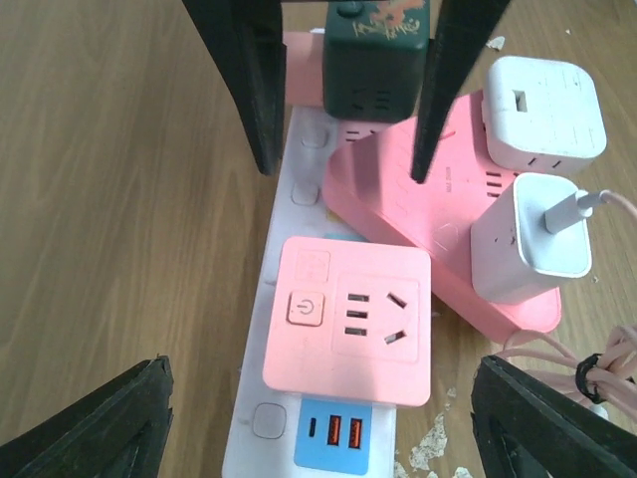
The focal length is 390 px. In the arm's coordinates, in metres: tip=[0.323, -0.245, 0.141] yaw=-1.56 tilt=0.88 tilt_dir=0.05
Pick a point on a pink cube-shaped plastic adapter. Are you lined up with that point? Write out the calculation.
Pink cube-shaped plastic adapter: pixel (350, 336)
Spot straight below the gripper: (327, 394)
Gap right in the image ≈ 0.008 m
Gap up in the image ≈ 0.020 m
Image right, in the arm's axes = (cos(yaw), sin(yaw)) = (cos(-1.56), sin(-1.56)) = (0.011, -1.000)
Image up, in the arm's axes = (-sin(yaw), cos(yaw)) = (1.000, 0.011)
Move = gap right · image right + gap up · image up = 0.008 · (0.011, -1.000) + 0.020 · (1.000, 0.011) = (0.020, -0.008) m
Target = tip + move = (0.323, -0.245) + (0.020, -0.008) = (0.343, -0.253) m
Distance to move = √(0.020² + (-0.008)²) = 0.022 m
Lined up (within 0.02 m)? 0.022 ≥ 0.02, so no
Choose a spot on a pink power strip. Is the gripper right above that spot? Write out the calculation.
Pink power strip: pixel (370, 189)
Spot straight below the gripper: (327, 394)
Gap right in the image ≈ 0.023 m
Gap up in the image ≈ 0.098 m
Image right, in the arm's axes = (cos(yaw), sin(yaw)) = (cos(-1.56), sin(-1.56)) = (0.011, -1.000)
Image up, in the arm's axes = (-sin(yaw), cos(yaw)) = (1.000, 0.011)
Move = gap right · image right + gap up · image up = 0.023 · (0.011, -1.000) + 0.098 · (1.000, 0.011) = (0.098, -0.022) m
Target = tip + move = (0.323, -0.245) + (0.098, -0.022) = (0.421, -0.267) m
Distance to move = √(0.098² + (-0.022)²) = 0.100 m
Lined up (within 0.02 m)? 0.100 ≥ 0.02, so no
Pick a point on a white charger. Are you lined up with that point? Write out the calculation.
White charger: pixel (542, 119)
Spot straight below the gripper: (327, 394)
Gap right in the image ≈ 0.111 m
Gap up in the image ≈ 0.128 m
Image right, in the arm's axes = (cos(yaw), sin(yaw)) = (cos(-1.56), sin(-1.56)) = (0.011, -1.000)
Image up, in the arm's axes = (-sin(yaw), cos(yaw)) = (1.000, 0.011)
Move = gap right · image right + gap up · image up = 0.111 · (0.011, -1.000) + 0.128 · (1.000, 0.011) = (0.129, -0.110) m
Target = tip + move = (0.323, -0.245) + (0.129, -0.110) = (0.452, -0.355) m
Distance to move = √(0.129² + (-0.110)²) = 0.170 m
Lined up (within 0.02 m)? 0.170 ≥ 0.02, so no
